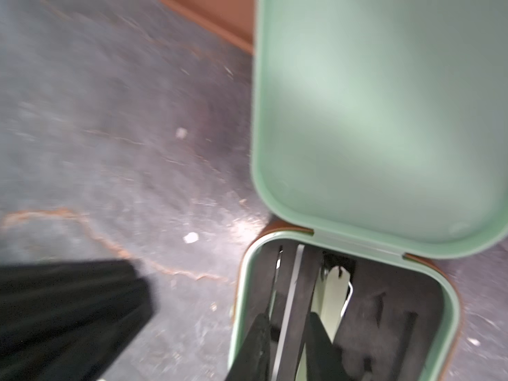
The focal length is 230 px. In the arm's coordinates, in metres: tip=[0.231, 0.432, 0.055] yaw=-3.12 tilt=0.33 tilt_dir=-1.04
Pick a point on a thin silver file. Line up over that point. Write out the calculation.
Thin silver file: at (294, 283)
Where the gripper would land: (301, 282)
Gap right in the image ~ -0.004 m
Gap up in the image ~ -0.001 m
Image right, in the arm's axes = (cos(yaw), sin(yaw)) = (cos(-3.12), sin(-3.12)) = (-1.000, -0.022)
Image up, in the arm's axes = (-sin(yaw), cos(yaw)) = (0.022, -1.000)
Move = gap right * image right + gap up * image up = -0.004 * (-1.000, -0.022) + (-0.001) * (0.022, -1.000) = (0.004, 0.001) m
Goal = tip + move = (0.231, 0.432) + (0.004, 0.001) = (0.235, 0.433) m
Distance to move = sqrt(0.004**2 + 0.001**2) = 0.004 m
Lined up to begin with (within 0.02 m)? 0.004 < 0.02, so yes
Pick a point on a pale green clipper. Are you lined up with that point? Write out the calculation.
Pale green clipper: at (332, 297)
Where the gripper would land: (301, 282)
Gap right in the image ~ 0.017 m
Gap up in the image ~ -0.002 m
Image right, in the arm's axes = (cos(yaw), sin(yaw)) = (cos(-3.12), sin(-3.12)) = (-1.000, -0.022)
Image up, in the arm's axes = (-sin(yaw), cos(yaw)) = (0.022, -1.000)
Move = gap right * image right + gap up * image up = 0.017 * (-1.000, -0.022) + (-0.002) * (0.022, -1.000) = (-0.017, 0.002) m
Goal = tip + move = (0.231, 0.432) + (-0.017, 0.002) = (0.214, 0.434) m
Distance to move = sqrt((-0.017)**2 + 0.002**2) = 0.017 m
Lined up (within 0.02 m)? 0.017 < 0.02, so yes
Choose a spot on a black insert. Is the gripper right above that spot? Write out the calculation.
Black insert: at (385, 304)
Where the gripper would land: (301, 282)
Gap right in the image ~ 0.047 m
Gap up in the image ~ -0.008 m
Image right, in the arm's axes = (cos(yaw), sin(yaw)) = (cos(-3.12), sin(-3.12)) = (-1.000, -0.022)
Image up, in the arm's axes = (-sin(yaw), cos(yaw)) = (0.022, -1.000)
Move = gap right * image right + gap up * image up = 0.047 * (-1.000, -0.022) + (-0.008) * (0.022, -1.000) = (-0.047, 0.007) m
Goal = tip + move = (0.231, 0.432) + (-0.047, 0.007) = (0.184, 0.439) m
Distance to move = sqrt((-0.047)**2 + 0.007**2) = 0.048 m
Lined up (within 0.02 m)? 0.048 >= 0.02, so no
